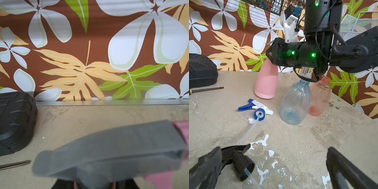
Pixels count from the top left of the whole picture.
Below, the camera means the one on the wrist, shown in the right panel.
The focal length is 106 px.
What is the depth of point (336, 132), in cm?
35.4
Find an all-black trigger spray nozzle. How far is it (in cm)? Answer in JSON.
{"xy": [238, 161], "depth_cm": 18.2}
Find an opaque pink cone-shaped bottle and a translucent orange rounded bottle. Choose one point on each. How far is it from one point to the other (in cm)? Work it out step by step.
Opaque pink cone-shaped bottle: pixel (266, 82), depth ≈ 36.4 cm
Translucent orange rounded bottle: pixel (319, 96), depth ≈ 37.1 cm
Offset in the image plane ≈ 19.3 cm
Depth offset = 37.1 - 36.4 = 0.7 cm
Straight-line distance = √(offset in the image plane² + depth offset²) = √(19.3² + 0.7²) = 19.3 cm
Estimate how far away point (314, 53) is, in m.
0.216
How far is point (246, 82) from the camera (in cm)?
47.5
